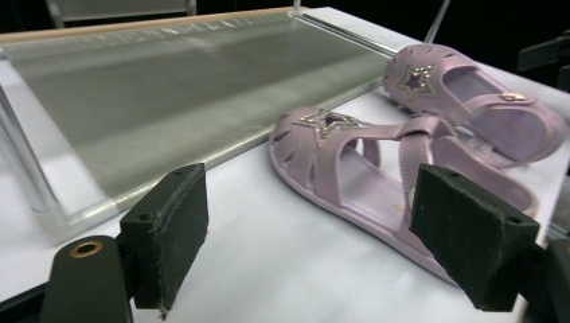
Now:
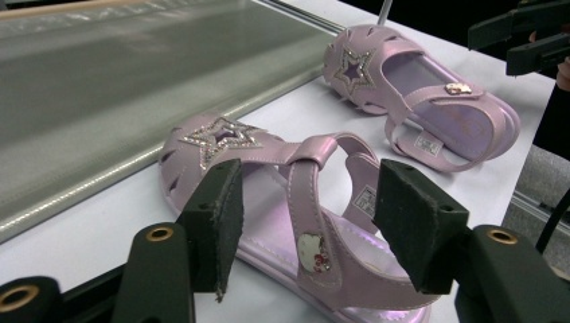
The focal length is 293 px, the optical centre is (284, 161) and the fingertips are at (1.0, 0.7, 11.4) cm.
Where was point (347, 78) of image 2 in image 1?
[408, 88]
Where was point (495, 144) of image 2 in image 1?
[545, 145]
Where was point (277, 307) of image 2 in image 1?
[375, 255]
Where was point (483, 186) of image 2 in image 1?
[531, 182]
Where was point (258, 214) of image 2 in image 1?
[353, 186]
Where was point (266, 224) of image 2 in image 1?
[362, 192]
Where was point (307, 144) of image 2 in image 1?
[414, 122]
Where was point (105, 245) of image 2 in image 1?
[233, 201]
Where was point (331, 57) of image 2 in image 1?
[393, 70]
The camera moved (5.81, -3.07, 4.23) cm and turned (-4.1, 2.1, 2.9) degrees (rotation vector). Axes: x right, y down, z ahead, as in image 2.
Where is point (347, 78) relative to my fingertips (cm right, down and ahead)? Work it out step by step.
Match in image 1: (408, 88)
Lens distortion: small
Corrected for the turn = (408, 88) rotated by (4.1, -2.1, -2.9) degrees = (394, 61)
Parallax in x = 394 - 347 = 47 px
Pixels from centre = 394 - 284 = 110 px
Depth = (focal length × move right - pixels from centre × move ahead) / parallax = (293 × 5.81 - 110 × 4.23) / 47 = (1702.33 - 465.3) / 47 = 1237.03 / 47 = 26.3 cm
Right of the camera = (x - centre x) × depth / focal length = (347 - 284) × 26.3 / 293 = 5.7 cm
Down from the camera = (y - centre y) × depth / focal length = (78 - 161) × 26.3 / 293 = -7.5 cm
From the fingertips = (right, down, depth) - fingertips = (5.7, -7.5, 26.3) - (1.0, 0.7, 11.4) = (4.7, -8.2, 14.9) cm
Between the fingers? no
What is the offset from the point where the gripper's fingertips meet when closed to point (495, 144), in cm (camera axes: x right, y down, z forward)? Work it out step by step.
Match in image 1: (545, 145)
Lens distortion: small
Corrected for the turn = (545, 145) rotated by (4.1, -2.1, -2.9) degrees = (527, 112)
Parallax in x = 527 - 495 = 32 px
Pixels from centre = 527 - 284 = 243 px
Depth = (focal length × move right - pixels from centre × move ahead) / parallax = (293 × 5.81 - 243 × 4.23) / 32 = (1702.33 - 1027.89) / 32 = 674.44 / 32 = 21.1 cm
Right of the camera ≈ 15.3 cm
Down from the camera ≈ -1.2 cm
From the fingertips = (right, down, depth) - fingertips = (15.3, -1.2, 21.1) - (1.0, 0.7, 11.4) = (14.3, -1.9, 9.7) cm
Between the fingers? no
